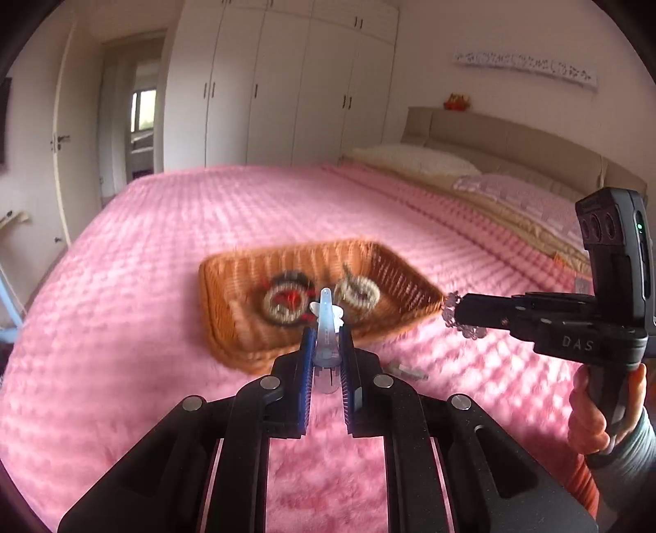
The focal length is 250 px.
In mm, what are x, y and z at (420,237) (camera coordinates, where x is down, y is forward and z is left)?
(-94, 665, -257)

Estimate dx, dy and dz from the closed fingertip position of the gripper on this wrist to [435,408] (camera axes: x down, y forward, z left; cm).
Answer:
(0.8, -6.6, -3.3)

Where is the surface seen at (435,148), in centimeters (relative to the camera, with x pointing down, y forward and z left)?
(-90.7, 158.9, -79.3)

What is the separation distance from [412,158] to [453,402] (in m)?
1.415

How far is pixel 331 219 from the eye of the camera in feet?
2.214

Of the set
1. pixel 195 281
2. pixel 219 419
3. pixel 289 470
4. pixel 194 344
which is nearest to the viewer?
pixel 219 419

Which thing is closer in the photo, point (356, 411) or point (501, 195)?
point (356, 411)

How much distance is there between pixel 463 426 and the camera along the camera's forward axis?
0.176 feet

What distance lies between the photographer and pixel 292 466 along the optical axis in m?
0.163

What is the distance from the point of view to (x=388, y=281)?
39.3 centimetres

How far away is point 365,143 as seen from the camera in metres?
2.321

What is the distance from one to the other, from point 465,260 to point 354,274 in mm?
345

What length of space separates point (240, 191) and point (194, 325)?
65.4cm

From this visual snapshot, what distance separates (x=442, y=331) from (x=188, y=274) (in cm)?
40.7

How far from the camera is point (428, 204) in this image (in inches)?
37.47

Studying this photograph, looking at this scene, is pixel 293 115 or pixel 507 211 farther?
pixel 293 115

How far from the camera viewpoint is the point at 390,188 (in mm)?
1104

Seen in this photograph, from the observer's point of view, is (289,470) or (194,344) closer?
(289,470)

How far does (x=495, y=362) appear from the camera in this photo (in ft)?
0.947

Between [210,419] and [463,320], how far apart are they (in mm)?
167

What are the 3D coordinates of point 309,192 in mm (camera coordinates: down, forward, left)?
(-287, 892, 68)

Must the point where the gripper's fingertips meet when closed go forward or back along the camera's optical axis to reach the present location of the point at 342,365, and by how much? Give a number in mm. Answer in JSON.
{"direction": "back", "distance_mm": 37}

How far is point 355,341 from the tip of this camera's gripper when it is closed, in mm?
106

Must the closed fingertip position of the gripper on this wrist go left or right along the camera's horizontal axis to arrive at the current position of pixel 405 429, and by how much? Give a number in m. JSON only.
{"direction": "right", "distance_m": 0.021}

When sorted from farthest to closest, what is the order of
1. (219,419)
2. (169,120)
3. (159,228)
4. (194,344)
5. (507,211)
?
(169,120) → (507,211) → (159,228) → (194,344) → (219,419)

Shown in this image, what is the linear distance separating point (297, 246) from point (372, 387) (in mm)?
319

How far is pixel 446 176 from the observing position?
3.462 ft
